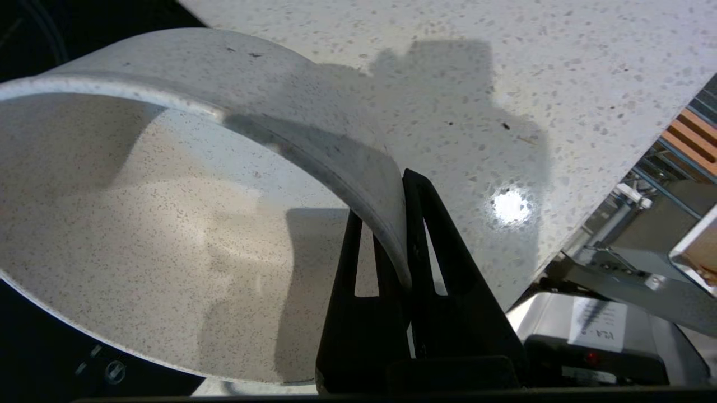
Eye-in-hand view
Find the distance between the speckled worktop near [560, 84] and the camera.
20.1 cm
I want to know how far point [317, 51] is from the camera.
23.3 cm
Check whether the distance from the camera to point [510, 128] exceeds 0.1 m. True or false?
True
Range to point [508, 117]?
20.5 cm
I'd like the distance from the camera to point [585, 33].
19.9 cm
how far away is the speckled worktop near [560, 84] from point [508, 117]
3.3 cm
